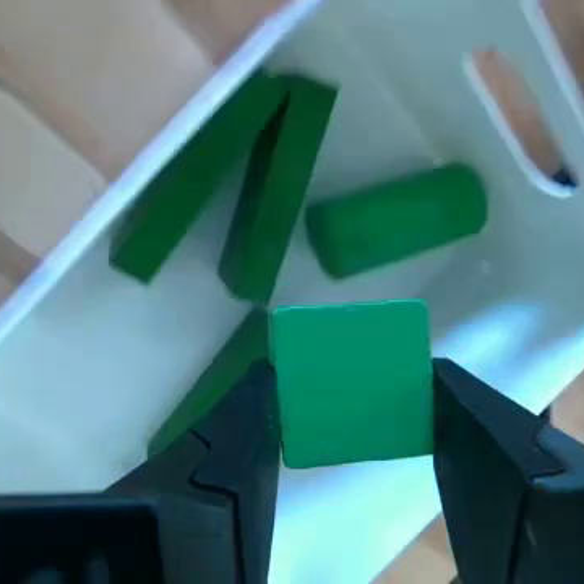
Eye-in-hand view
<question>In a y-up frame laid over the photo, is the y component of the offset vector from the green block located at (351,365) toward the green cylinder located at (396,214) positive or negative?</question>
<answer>positive</answer>
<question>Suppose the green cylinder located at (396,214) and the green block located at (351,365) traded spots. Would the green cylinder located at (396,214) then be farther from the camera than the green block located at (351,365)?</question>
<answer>no</answer>
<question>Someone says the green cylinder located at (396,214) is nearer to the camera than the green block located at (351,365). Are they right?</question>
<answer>no</answer>
